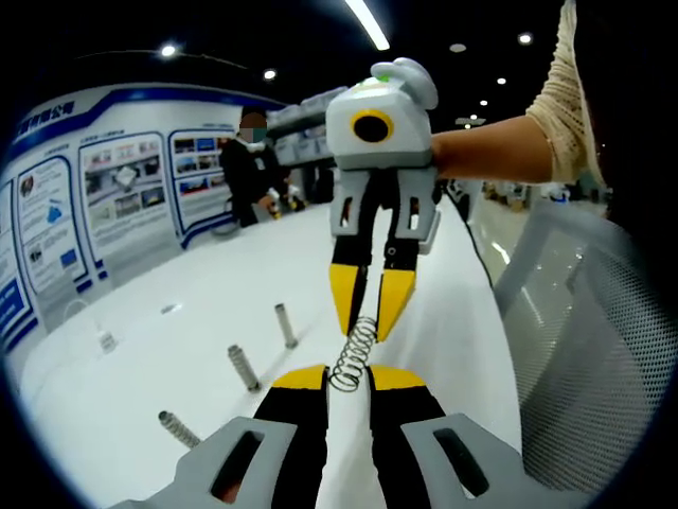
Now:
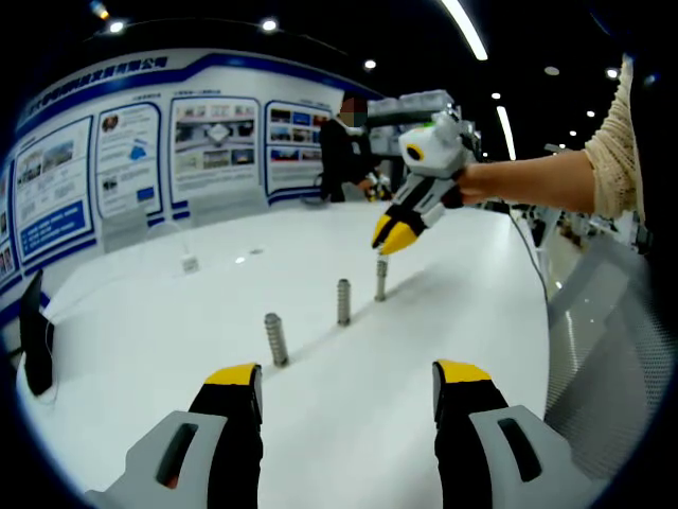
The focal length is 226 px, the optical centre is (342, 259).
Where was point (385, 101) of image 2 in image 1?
[286, 109]
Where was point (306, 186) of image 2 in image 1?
[219, 213]
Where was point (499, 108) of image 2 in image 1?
hidden
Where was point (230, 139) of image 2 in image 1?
[138, 181]
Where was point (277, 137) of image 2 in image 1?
[183, 169]
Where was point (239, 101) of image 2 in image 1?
[143, 137]
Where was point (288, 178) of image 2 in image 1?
[201, 209]
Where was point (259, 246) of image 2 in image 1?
[169, 301]
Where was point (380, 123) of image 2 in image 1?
[285, 132]
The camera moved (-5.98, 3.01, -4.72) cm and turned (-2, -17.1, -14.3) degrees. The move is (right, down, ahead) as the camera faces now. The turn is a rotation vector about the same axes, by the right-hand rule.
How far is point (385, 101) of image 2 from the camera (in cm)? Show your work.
Same point in image 1: (286, 109)
Lens distortion: too large to triangulate
Depth: about 237.3 cm
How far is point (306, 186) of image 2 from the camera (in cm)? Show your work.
Same point in image 1: (219, 213)
Lens distortion: too large to triangulate
Depth: about 255.6 cm
